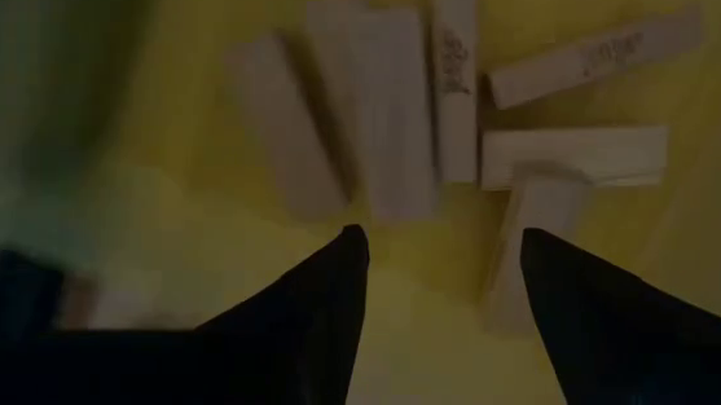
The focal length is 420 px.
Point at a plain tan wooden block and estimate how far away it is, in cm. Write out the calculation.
Pixel: (656, 38)
Endpoints: (492, 90), (701, 24)
Size in pixels = √((701 - 492)² + (90 - 24)²) = 219 px
Actual size ≈ 7.7 cm
Distance = focal length · actual size / size in pixels = 420 · 7.7 / 219 = 14.8 cm
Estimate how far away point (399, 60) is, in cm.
14.8
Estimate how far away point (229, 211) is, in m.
0.193
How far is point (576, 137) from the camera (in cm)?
16.5
